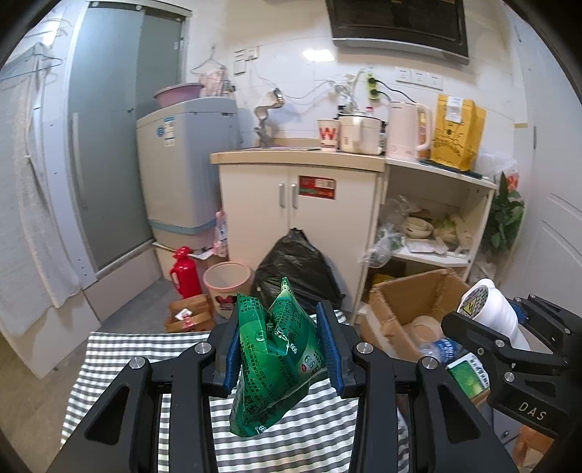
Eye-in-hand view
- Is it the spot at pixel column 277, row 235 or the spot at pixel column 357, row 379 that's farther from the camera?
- the spot at pixel column 277, row 235
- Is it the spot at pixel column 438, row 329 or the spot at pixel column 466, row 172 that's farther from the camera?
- the spot at pixel column 466, row 172
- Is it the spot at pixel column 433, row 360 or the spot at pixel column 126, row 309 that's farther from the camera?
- the spot at pixel column 126, row 309
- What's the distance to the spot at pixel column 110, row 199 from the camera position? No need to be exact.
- 963 mm
